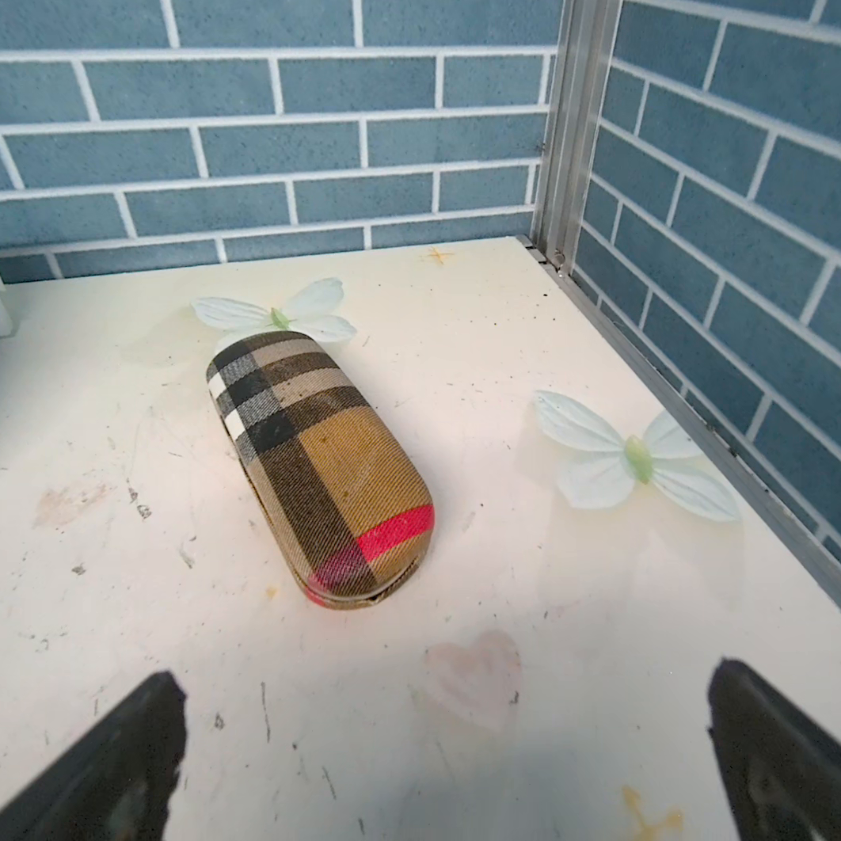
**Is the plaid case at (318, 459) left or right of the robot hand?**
left

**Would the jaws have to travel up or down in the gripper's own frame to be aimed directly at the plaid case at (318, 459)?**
down

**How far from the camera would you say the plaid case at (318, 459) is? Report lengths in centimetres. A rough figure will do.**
23 cm

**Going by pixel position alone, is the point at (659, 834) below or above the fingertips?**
below

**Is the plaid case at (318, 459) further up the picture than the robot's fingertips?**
yes

